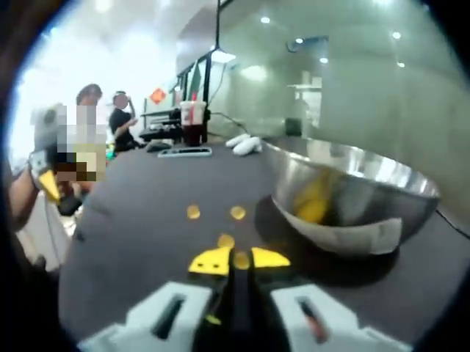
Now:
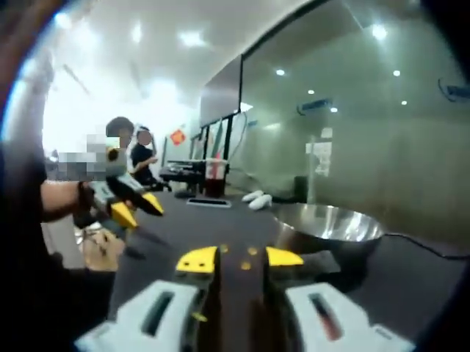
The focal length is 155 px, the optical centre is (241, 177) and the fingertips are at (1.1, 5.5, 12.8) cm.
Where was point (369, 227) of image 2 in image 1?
[412, 176]
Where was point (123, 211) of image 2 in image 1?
[47, 181]
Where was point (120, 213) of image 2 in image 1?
[43, 182]
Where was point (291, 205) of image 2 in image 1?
[294, 139]
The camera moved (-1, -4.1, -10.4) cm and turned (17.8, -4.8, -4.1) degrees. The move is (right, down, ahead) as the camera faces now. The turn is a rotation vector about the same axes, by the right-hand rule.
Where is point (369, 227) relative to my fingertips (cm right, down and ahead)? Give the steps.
Match in image 1: (412, 176)
Lens distortion: too large to triangulate
Depth by eye: about 18.6 cm
Right of the camera: about 22.0 cm
Down from the camera: about 8.6 cm
From the fingertips = (right, down, depth) - fingertips = (22.0, 8.6, 18.6) - (1.1, 5.5, 12.8) = (20.9, 3.1, 5.8) cm
Would the fingertips close on that exact spot? no
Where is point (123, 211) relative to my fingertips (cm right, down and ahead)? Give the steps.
Match in image 1: (47, 181)
Lens distortion: too large to triangulate
Depth by eye: about 16.1 cm
Right of the camera: about -16.1 cm
Down from the camera: about 4.6 cm
From the fingertips = (right, down, depth) - fingertips = (-16.1, 4.6, 16.1) - (1.1, 5.5, 12.8) = (-17.2, -0.9, 3.3) cm
Would the fingertips close on that exact spot? no
